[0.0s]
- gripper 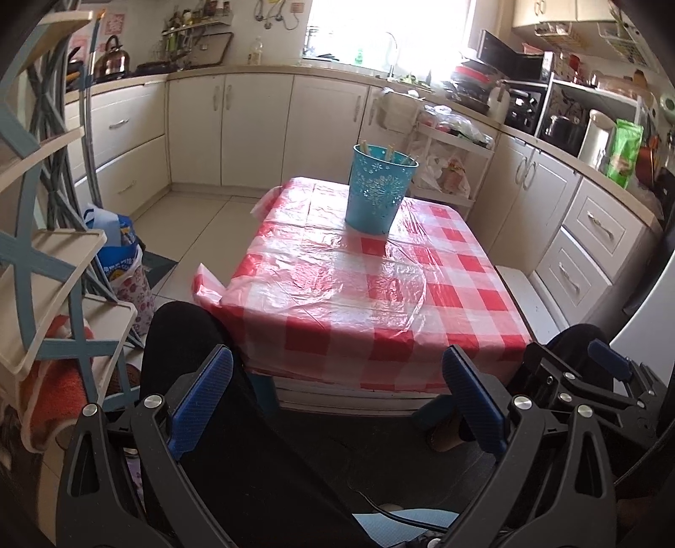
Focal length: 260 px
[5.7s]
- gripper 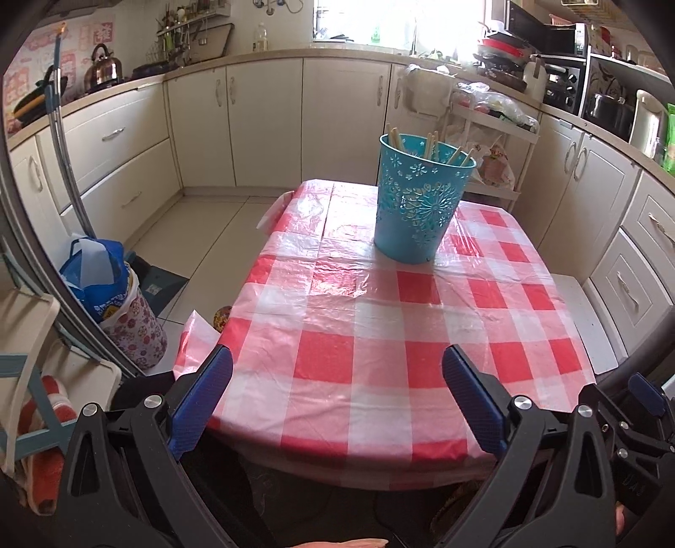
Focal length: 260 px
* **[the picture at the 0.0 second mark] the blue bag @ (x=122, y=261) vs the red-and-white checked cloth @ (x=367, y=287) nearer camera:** the red-and-white checked cloth
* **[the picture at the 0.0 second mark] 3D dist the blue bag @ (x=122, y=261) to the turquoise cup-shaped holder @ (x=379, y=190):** 662 mm
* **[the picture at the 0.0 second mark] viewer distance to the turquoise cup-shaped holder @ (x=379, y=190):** 461 mm
